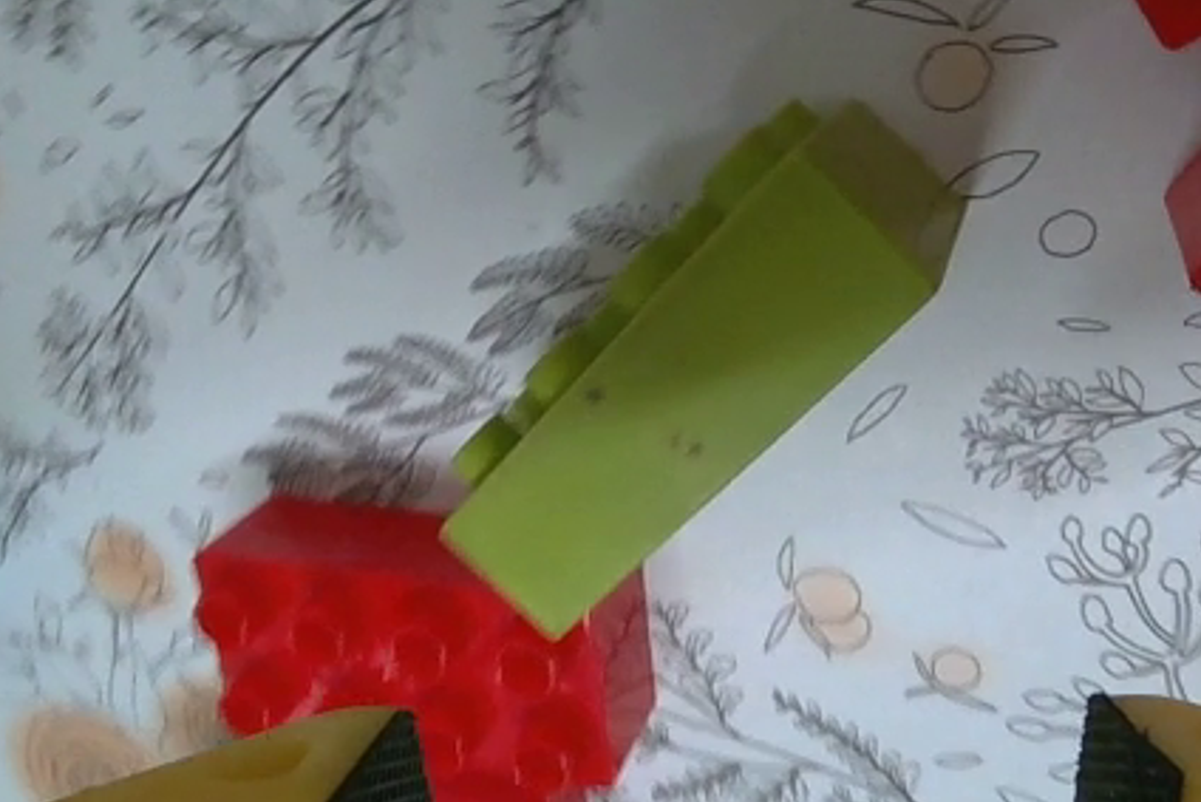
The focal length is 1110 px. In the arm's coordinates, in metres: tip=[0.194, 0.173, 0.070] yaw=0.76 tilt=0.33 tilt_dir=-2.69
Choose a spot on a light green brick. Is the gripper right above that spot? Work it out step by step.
Light green brick: pixel (689, 375)
Spot straight below the gripper: (882, 459)
Gap right in the image ≈ -0.015 m
Gap up in the image ≈ 0.022 m
Image right, in the arm's axes = (cos(yaw), sin(yaw)) = (cos(0.76), sin(0.76)) = (0.725, 0.689)
Image up, in the arm's axes = (-sin(yaw), cos(yaw)) = (-0.689, 0.725)
Move = gap right · image right + gap up · image up = -0.015 · (0.725, 0.689) + 0.022 · (-0.689, 0.725) = (-0.026, 0.006) m
New position = tip + move = (0.194, 0.173) + (-0.026, 0.006) = (0.168, 0.179) m
Distance to move = √((-0.026)² + 0.006²) = 0.027 m
Lined up (within 0.02 m)? 0.027 ≥ 0.02, so no
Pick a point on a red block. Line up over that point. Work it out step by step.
Red block: pixel (434, 673)
Spot straight below the gripper: (882, 459)
Gap right in the image ≈ -0.058 m
Gap up in the image ≈ -0.030 m
Image right, in the arm's axes = (cos(yaw), sin(yaw)) = (cos(0.76), sin(0.76)) = (0.725, 0.689)
Image up, in the arm's axes = (-sin(yaw), cos(yaw)) = (-0.689, 0.725)
Move = gap right · image right + gap up · image up = -0.058 · (0.725, 0.689) + (-0.030) · (-0.689, 0.725) = (-0.021, -0.062) m
New position = tip + move = (0.194, 0.173) + (-0.021, -0.062) = (0.173, 0.111) m
Distance to move = √((-0.021)² + (-0.062)²) = 0.065 m
Lined up already (within 0.02 m)? 0.065 ≥ 0.02, so no
